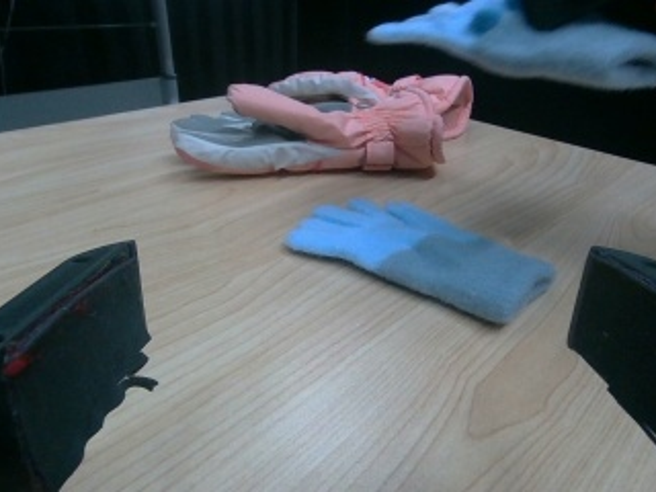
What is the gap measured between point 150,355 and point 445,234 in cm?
16.2

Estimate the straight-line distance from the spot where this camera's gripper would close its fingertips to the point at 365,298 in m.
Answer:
0.105

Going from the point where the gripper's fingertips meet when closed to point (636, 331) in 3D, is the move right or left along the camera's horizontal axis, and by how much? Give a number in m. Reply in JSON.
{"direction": "right", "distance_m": 0.046}

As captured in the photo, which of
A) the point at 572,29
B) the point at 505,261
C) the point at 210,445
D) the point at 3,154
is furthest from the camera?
the point at 3,154

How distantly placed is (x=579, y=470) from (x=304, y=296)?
0.411 ft

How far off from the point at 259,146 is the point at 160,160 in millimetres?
97

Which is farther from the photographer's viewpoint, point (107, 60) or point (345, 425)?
point (107, 60)

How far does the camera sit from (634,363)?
0.259 feet

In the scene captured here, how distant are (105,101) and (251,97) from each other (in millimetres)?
932

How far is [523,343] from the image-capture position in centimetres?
19.4

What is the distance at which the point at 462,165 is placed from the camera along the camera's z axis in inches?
14.92

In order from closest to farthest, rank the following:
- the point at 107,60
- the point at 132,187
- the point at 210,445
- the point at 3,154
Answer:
the point at 210,445 < the point at 132,187 < the point at 3,154 < the point at 107,60

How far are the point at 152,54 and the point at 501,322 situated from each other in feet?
3.702

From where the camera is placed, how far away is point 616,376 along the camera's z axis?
8.3 cm

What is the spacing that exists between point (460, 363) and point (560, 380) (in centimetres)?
3.9

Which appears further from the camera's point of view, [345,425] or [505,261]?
[505,261]

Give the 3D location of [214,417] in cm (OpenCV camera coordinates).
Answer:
(-4.0, 5.9, 15.3)

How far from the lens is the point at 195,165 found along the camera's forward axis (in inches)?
12.47

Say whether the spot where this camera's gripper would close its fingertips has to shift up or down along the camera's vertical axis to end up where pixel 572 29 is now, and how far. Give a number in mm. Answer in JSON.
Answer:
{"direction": "up", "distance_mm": 100}

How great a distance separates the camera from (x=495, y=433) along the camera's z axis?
0.154 meters

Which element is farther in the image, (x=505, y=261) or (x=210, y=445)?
(x=505, y=261)

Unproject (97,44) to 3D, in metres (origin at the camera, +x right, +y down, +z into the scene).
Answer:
(-0.538, -0.471, 1.010)

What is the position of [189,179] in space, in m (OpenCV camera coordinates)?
(-0.104, -0.050, 0.330)

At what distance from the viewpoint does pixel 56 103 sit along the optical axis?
3.351 ft

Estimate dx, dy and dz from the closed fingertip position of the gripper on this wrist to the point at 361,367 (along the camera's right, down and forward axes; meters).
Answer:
(0.006, 0.042, 0.064)

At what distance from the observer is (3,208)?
279 millimetres

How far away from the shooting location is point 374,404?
0.161m
